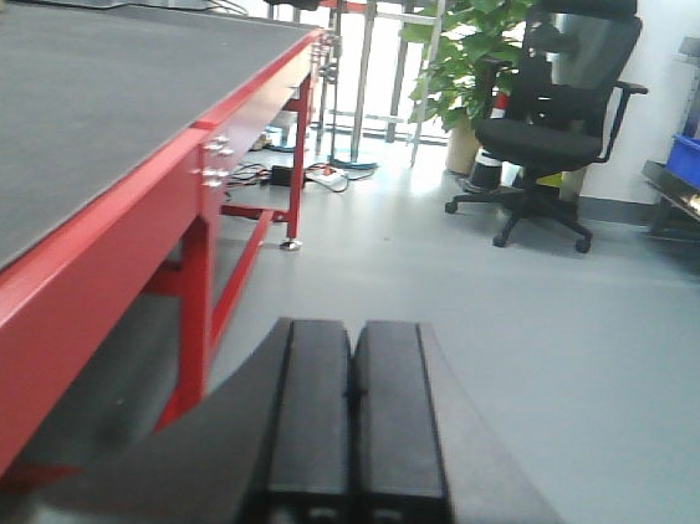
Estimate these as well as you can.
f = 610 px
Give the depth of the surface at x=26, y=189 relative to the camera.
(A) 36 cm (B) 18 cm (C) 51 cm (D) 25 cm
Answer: C
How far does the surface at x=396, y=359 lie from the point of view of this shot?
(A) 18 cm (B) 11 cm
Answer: B
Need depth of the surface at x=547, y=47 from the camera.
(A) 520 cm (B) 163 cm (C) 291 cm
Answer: C
